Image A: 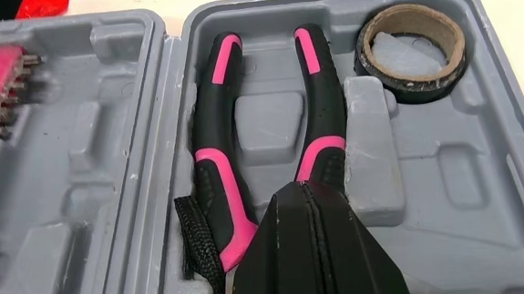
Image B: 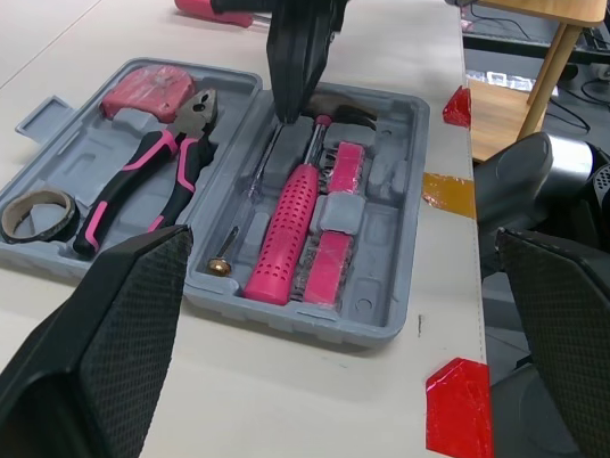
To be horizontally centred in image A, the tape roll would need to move left.
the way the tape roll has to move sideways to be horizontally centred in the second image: right.
